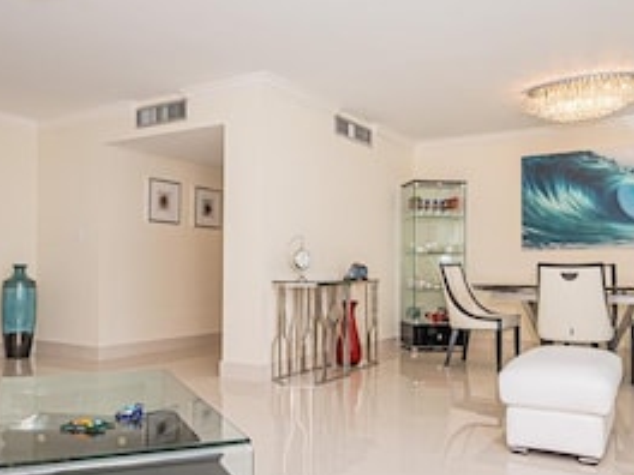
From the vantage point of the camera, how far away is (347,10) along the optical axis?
148 inches

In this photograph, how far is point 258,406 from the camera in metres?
4.02

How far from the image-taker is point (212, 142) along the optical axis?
5.92 meters

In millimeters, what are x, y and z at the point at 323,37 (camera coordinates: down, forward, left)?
(-1303, 4161, -25)

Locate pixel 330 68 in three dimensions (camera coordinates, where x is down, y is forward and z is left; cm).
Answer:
(-127, 481, -8)

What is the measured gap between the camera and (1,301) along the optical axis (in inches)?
233

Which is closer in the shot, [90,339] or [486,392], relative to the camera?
[486,392]

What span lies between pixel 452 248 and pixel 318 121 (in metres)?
2.45

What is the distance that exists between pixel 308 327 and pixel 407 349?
1.79m

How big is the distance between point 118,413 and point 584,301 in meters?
3.61

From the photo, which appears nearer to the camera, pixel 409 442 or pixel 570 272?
pixel 409 442

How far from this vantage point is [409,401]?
420cm

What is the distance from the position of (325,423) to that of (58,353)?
356 centimetres

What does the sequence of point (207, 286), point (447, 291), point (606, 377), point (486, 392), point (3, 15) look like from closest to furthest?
point (606, 377) → point (3, 15) → point (486, 392) → point (447, 291) → point (207, 286)

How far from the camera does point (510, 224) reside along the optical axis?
707cm

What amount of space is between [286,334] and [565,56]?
2.94 metres

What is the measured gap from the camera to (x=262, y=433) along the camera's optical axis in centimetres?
336

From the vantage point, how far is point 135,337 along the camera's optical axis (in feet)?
20.4

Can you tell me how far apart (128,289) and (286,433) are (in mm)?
3312

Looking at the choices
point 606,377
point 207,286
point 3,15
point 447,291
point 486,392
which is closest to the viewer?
point 606,377

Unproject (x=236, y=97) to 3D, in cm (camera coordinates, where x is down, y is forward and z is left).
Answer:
(-111, 504, 66)

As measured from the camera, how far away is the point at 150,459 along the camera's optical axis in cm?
181

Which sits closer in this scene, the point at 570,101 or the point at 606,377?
the point at 606,377
